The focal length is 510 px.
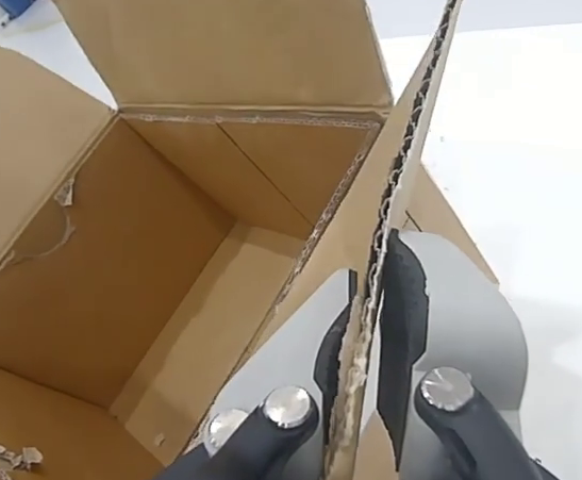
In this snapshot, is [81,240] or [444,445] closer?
[444,445]

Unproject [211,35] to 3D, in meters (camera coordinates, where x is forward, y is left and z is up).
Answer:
(0.277, 0.042, 0.103)

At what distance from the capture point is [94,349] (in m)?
0.443

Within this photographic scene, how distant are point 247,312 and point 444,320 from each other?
1.220ft

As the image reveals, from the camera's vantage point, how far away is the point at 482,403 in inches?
3.07

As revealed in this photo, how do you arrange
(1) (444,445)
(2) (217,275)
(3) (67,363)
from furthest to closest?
1. (2) (217,275)
2. (3) (67,363)
3. (1) (444,445)

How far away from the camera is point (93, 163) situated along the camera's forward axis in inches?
16.89

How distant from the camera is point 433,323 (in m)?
0.094

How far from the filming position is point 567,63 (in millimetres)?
438

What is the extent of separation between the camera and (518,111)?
0.437 m

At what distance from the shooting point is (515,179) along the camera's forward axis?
39.4 centimetres

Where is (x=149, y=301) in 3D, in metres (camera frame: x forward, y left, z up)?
(0.477, 0.129, -0.057)

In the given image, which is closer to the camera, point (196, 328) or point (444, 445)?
point (444, 445)

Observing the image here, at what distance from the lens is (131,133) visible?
442mm

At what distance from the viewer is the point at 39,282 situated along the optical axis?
0.413 metres

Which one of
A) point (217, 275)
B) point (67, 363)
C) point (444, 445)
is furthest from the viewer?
point (217, 275)

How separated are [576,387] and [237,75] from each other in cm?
26.2

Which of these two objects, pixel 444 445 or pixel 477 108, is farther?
pixel 477 108

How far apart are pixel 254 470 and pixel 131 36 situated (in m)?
0.316

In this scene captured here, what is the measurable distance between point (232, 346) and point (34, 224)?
0.174 metres

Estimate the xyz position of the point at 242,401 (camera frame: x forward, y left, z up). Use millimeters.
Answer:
(90, 9, -29)

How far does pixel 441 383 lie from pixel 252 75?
0.230m

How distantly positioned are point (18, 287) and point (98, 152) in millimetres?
117
